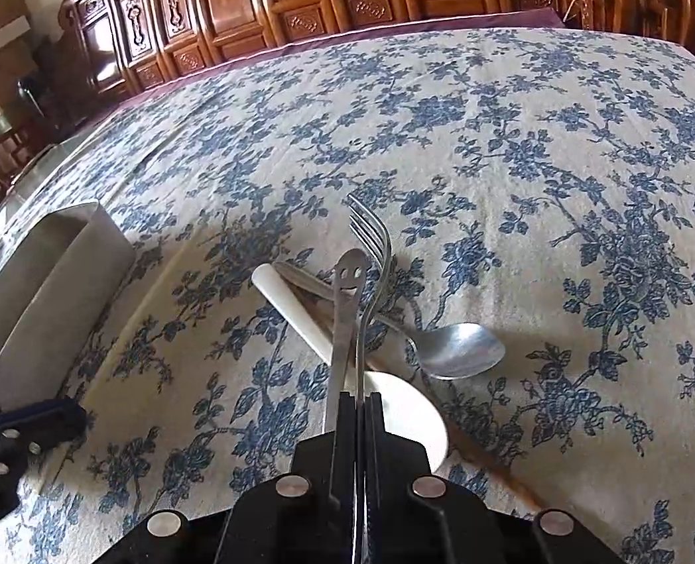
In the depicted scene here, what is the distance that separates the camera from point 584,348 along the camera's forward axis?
153mm

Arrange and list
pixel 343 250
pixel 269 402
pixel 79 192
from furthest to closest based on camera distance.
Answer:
pixel 79 192, pixel 343 250, pixel 269 402

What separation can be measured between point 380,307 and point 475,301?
4.6cm

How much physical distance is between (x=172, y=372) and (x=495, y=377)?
0.167m

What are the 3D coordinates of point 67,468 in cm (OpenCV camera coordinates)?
(-16.7, 10.7, 18.1)

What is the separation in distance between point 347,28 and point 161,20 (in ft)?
2.491

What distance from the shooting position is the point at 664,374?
133mm

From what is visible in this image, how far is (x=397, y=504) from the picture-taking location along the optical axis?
0.246 ft

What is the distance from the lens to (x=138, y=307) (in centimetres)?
25.6

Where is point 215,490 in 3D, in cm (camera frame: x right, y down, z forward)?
(-5.9, 9.0, 15.5)

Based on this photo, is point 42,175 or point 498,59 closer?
point 498,59

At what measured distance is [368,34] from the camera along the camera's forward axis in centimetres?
95.4

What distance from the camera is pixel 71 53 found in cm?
139.1

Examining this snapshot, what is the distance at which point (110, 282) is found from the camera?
271 millimetres

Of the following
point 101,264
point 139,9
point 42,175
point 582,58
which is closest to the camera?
point 101,264

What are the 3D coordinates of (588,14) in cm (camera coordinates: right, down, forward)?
(51.0, -58.8, 62.6)

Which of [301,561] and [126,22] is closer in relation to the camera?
[301,561]

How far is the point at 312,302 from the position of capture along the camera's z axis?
211 mm

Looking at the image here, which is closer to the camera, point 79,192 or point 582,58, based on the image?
point 582,58

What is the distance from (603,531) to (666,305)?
11.1 centimetres

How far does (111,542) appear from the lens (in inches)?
5.72

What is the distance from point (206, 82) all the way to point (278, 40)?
27.46 inches

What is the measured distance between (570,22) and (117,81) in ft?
5.595
